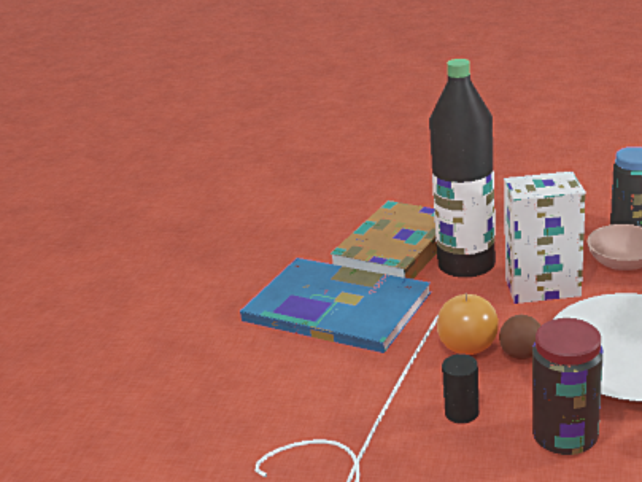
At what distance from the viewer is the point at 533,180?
1.140 m

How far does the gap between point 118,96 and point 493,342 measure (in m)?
1.347

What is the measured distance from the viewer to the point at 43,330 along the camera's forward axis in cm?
127.2

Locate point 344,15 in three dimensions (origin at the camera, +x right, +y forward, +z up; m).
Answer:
(0.073, 2.610, 0.677)

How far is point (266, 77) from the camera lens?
7.107ft

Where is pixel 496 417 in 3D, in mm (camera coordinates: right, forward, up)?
(204, 981, -205)

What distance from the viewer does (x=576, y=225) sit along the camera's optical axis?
111.7 cm

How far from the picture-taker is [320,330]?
1157 millimetres

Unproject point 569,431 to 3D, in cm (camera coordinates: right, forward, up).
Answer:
(26.4, 88.9, -20.3)

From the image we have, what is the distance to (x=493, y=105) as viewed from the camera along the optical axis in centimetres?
184.0

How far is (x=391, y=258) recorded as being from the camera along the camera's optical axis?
4.151 feet

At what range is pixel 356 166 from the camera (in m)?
1.643

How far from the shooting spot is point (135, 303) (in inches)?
51.39
